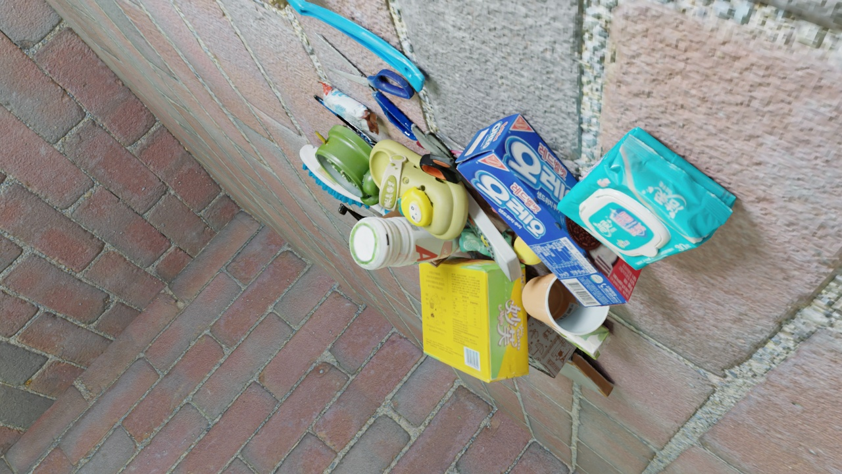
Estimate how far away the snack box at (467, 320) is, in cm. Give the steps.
Edge pixels: (477, 259), (477, 379)
Real span parallel to the image plane ≈ 17.9 cm
Apparent span = 379 − 259 = 120 px
Focal length ≈ 600 px
Depth = focal length × real span ÷ apparent span = 600 × 17.9 ÷ 120 = 89.5 cm
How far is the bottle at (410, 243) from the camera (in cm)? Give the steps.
Edge pixels: (349, 251), (455, 238)
Real span parallel to the image plane ≈ 14.7 cm
Apparent span = √((455 − 349)² + (251 − 238)²) = 107 px
Depth = focal length × real span ÷ apparent span = 600 × 14.7 ÷ 107 = 82.4 cm
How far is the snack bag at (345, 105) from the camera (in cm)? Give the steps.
Edge pixels: (319, 82), (378, 133)
Real span parallel to the image plane ≈ 10.3 cm
Apparent span = √((378 − 319)² + (133 − 82)²) = 78 px
Depth = focal length × real span ÷ apparent span = 600 × 10.3 ÷ 78 = 79.2 cm
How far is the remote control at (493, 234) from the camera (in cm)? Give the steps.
Edge pixels: (467, 195), (520, 278)
Real span parallel to the image plane ≈ 12.2 cm
Apparent span = √((520 − 467)² + (278 − 195)²) = 98 px
Depth = focal length × real span ÷ apparent span = 600 × 12.2 ÷ 98 = 74.7 cm
